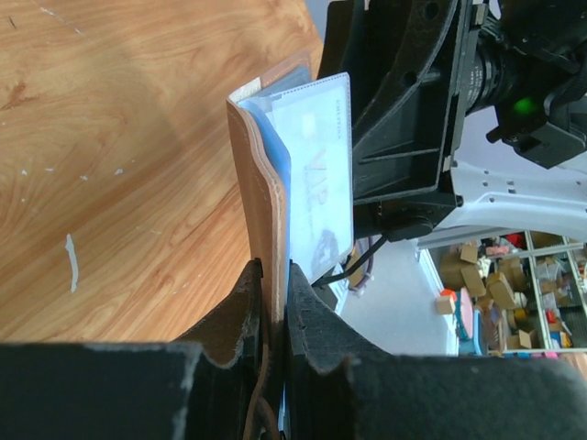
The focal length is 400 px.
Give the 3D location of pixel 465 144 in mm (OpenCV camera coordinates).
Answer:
(300, -132, 704)

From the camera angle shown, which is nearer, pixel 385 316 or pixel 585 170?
pixel 585 170

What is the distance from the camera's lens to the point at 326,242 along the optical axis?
0.621 ft

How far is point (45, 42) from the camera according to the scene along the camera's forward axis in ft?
0.79

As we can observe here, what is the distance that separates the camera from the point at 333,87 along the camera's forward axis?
0.16 meters

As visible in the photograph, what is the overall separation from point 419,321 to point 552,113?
1.703 ft

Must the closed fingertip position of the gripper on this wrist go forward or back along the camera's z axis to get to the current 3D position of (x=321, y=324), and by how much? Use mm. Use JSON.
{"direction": "back", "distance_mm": 61}

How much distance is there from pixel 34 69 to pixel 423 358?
0.28m

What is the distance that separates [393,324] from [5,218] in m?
0.54

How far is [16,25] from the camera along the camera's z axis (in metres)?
0.23

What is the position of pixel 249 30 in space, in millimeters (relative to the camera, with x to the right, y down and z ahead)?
(-52, -218, 454)

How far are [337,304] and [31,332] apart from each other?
0.34 metres

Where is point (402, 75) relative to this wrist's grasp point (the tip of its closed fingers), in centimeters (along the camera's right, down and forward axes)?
(6.0, -9.0, 4.7)

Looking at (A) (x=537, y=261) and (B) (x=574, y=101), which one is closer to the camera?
(B) (x=574, y=101)

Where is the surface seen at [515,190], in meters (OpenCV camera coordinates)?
(0.237, -0.032, 0.432)

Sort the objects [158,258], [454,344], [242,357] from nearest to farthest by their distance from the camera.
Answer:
[242,357] < [158,258] < [454,344]

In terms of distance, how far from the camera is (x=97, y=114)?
26.1 centimetres

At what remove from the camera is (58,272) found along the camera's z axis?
0.710 feet

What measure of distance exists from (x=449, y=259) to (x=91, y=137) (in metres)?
4.40

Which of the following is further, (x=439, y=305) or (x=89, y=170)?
(x=439, y=305)

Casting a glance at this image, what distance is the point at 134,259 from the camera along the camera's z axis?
260 millimetres

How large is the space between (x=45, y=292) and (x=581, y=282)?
16.905 feet

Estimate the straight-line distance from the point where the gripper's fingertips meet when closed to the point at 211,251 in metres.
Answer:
0.18

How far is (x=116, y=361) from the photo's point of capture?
33mm

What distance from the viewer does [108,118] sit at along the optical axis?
0.27 metres

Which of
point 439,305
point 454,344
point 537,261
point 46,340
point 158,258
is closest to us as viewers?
point 46,340

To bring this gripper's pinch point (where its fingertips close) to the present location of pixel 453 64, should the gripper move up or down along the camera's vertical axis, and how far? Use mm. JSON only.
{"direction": "up", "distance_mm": 95}
